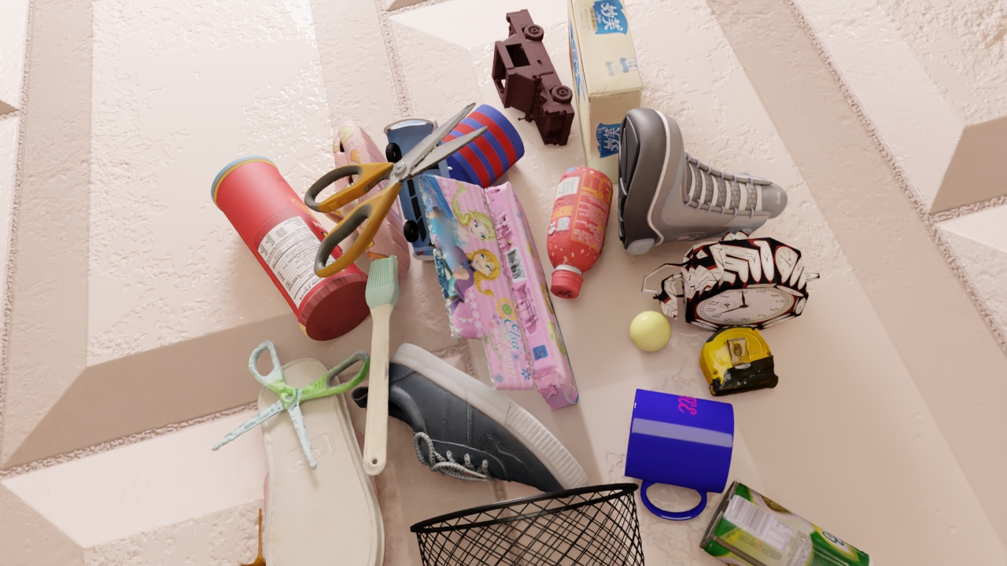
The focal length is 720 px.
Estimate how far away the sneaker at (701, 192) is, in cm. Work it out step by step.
Edge pixels: (618, 195), (787, 195)
Physical size across the line of sight ≈ 15.3 cm
Size in pixels = 787 - 618 = 169 px
Depth = focal length · physical size / size in pixels = 720 · 15.3 / 169 = 65.2 cm
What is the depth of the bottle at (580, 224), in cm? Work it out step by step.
Edge pixels: (589, 167), (564, 298)
Physical size across the line of sight ≈ 14.0 cm
Size in pixels = √((589 - 564)² + (298 - 167)²) = 133 px
Depth = focal length · physical size / size in pixels = 720 · 14.0 / 133 = 75.8 cm
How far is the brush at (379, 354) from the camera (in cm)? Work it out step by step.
Edge pixels: (382, 258), (381, 473)
Physical size across the line of sight ≈ 20.2 cm
Size in pixels = √((382 - 381)² + (473 - 258)²) = 215 px
Depth = focal length · physical size / size in pixels = 720 · 20.2 / 215 = 67.6 cm
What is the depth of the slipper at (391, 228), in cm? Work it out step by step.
Edge pixels: (338, 127), (368, 271)
Physical size across the line of sight ≈ 16.1 cm
Size in pixels = √((368 - 338)² + (271 - 127)²) = 147 px
Depth = focal length · physical size / size in pixels = 720 · 16.1 / 147 = 78.9 cm
